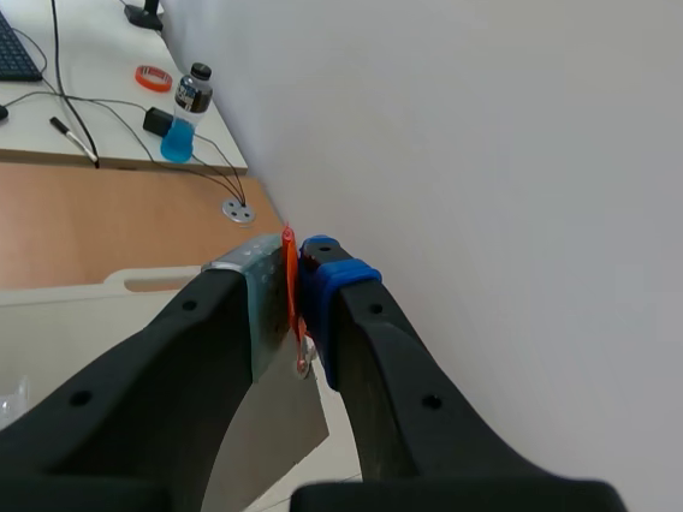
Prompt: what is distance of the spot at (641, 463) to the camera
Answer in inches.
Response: 21.7 in

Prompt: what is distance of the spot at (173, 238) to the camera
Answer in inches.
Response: 35.0 in

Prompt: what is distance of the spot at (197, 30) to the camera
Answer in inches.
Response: 53.4 in

